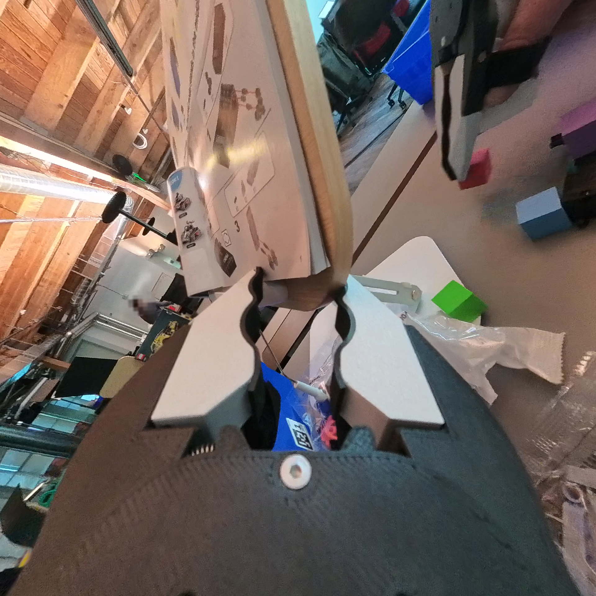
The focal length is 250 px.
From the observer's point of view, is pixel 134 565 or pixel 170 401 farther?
pixel 170 401

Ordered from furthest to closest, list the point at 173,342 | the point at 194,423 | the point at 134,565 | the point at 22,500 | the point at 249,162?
the point at 22,500, the point at 249,162, the point at 173,342, the point at 194,423, the point at 134,565

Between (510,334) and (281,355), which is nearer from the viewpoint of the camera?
(510,334)

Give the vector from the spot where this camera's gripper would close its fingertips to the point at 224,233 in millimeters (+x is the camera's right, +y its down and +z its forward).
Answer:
(-53, -31, 28)

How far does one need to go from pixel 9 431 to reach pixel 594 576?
0.993 m

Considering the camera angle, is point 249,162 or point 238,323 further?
point 249,162

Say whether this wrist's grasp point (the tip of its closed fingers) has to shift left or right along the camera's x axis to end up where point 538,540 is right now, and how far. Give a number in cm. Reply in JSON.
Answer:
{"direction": "right", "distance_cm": 4.2}

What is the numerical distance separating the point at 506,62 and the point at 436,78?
0.069m

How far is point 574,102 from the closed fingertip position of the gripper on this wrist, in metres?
0.330

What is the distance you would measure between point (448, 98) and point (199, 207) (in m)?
0.255

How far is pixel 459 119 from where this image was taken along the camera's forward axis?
0.700 ft

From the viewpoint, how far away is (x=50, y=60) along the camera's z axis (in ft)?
10.060

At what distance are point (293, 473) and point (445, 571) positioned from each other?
0.091 ft

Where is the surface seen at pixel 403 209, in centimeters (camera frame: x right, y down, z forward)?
(16.1, -13.6, 38.3)

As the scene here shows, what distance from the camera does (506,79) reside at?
0.193 metres

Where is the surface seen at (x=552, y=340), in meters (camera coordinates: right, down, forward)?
(0.168, 0.028, 0.165)

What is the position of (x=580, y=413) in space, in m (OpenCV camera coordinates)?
(0.161, 0.065, 0.142)

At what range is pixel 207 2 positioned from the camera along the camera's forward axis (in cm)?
11.8

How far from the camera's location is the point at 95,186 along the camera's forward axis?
14.634 feet

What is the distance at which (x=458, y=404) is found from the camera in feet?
0.215

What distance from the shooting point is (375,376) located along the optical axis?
0.073m

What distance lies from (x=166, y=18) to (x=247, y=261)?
20.6 centimetres

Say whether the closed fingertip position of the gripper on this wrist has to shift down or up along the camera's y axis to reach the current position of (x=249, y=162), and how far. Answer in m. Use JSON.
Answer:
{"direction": "up", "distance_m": 0.051}

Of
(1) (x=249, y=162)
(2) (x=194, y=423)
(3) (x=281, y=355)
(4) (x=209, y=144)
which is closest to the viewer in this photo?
(2) (x=194, y=423)

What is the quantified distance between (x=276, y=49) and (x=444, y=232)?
27.1cm

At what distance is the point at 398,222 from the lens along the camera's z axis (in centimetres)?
37.8

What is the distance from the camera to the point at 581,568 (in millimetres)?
108
